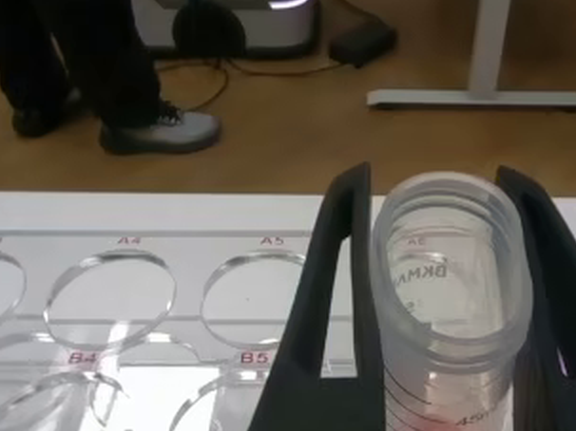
How much distance lies between the surface at (103, 350) and the surface at (422, 160), point to point?
129 cm
How far off is the surface at (122, 63) from whoever took this picture?
133 cm
How far off is the surface at (375, 190) from the surface at (122, 63)?
59 cm
which one is more distant the surface at (103, 350) or the surface at (375, 190)
the surface at (375, 190)
Distance of the surface at (575, 211) relative to the surface at (166, 154)?
132 cm
Which has the larger distance to the camera, the surface at (166, 154) or the surface at (575, 211)?
the surface at (166, 154)
Range to the surface at (215, 392)?
19 cm
